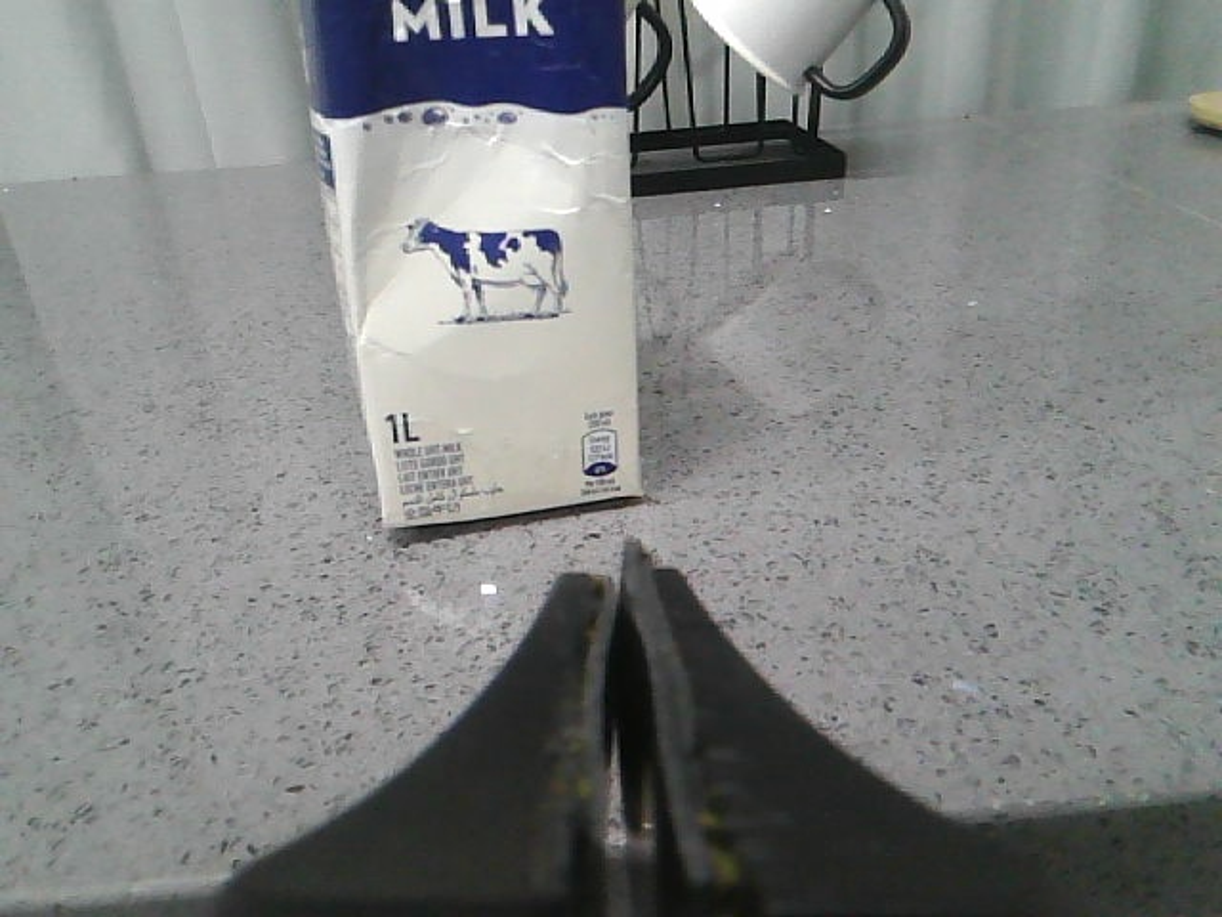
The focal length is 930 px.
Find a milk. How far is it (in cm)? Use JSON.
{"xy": [472, 119], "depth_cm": 22.1}
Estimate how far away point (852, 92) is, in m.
0.544
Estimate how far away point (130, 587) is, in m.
0.253
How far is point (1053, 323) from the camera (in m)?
0.371
